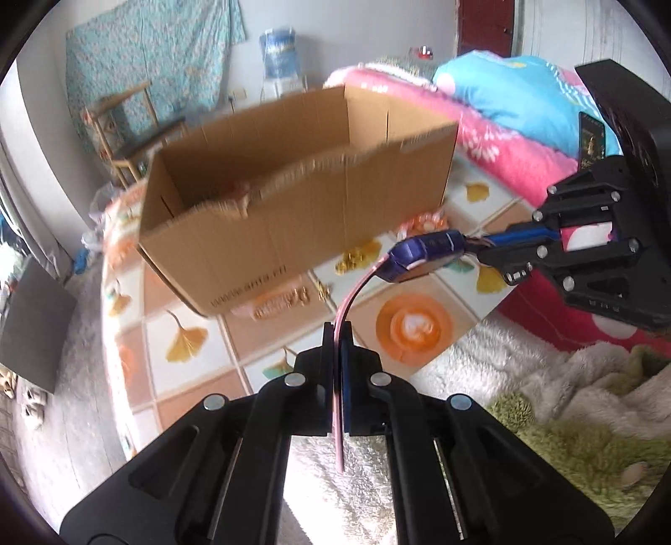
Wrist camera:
Prompt: Camera-to-open cardboard box near x=294, y=217 range? Use a full sentence. Write skip for anything that's not in the picture.
Response: Along the camera's viewing axis, the open cardboard box near x=294, y=217 is 19 cm out.

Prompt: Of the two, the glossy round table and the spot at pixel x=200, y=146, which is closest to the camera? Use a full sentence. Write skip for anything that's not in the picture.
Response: skip

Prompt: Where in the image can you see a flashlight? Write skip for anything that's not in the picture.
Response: skip

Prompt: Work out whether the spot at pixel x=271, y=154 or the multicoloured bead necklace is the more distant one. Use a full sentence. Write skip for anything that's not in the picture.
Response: skip

Prompt: Give the pixel coordinates of a purple-blue case. Write skip for anything that's not in the picture.
Response: x=422, y=251

